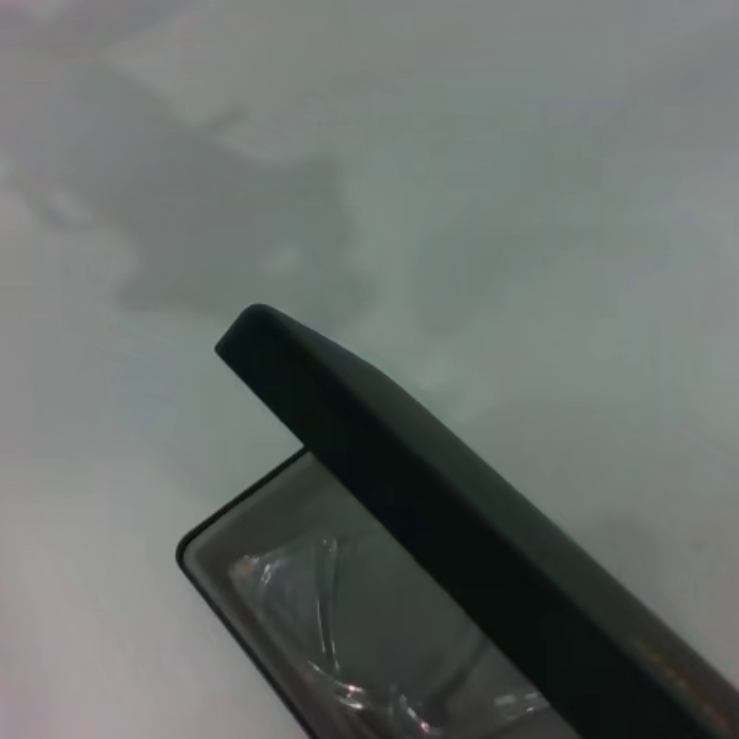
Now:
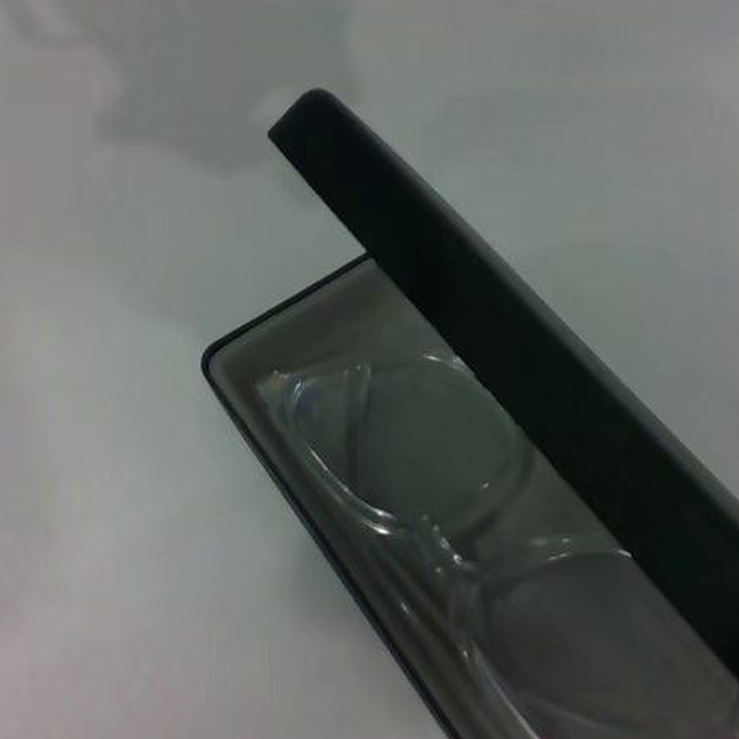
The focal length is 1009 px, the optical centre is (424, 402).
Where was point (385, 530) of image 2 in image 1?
[357, 705]
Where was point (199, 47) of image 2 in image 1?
[160, 258]
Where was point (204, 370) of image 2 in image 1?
[179, 561]
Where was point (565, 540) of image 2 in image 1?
[530, 695]
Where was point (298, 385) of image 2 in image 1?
[268, 567]
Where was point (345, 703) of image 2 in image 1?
out of view
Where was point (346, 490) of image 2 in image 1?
[318, 670]
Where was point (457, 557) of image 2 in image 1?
[424, 725]
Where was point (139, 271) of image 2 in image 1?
[115, 472]
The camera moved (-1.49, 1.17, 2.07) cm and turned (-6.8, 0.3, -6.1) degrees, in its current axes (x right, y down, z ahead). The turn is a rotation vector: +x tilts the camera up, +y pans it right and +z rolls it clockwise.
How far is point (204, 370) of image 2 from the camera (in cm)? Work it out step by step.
Same point in image 1: (179, 561)
Lens distortion: small
Corrected for the turn = (179, 561) rotated by (6.8, -0.3, 6.1) degrees = (167, 413)
Parallax in y = 413 - 370 = 43 px
Pixels from centre = 413 - 402 = 11 px
Depth = (focal length · move down - pixels from centre · move ahead) / parallax = (1009 · 1.17 - 11 · 2.07) / 43 = (1180.53 - 22.77) / 43 = 1157.76 / 43 = 26.9 cm
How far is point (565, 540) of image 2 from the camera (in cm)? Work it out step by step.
Same point in image 1: (530, 695)
Lens distortion: small
Corrected for the turn = (530, 695) rotated by (6.8, -0.3, 6.1) degrees = (497, 578)
Parallax in x = 497 - 565 = -68 px
Pixels from centre = 497 - 424 = 73 px
Depth = (focal length · move right - pixels from centre · move ahead) / parallax = (1009 · (-1.49) - 73 · 2.07) / (-68) = (-1503.41 - 151.11) / (-68) = -1654.52 / (-68) = 24.3 cm
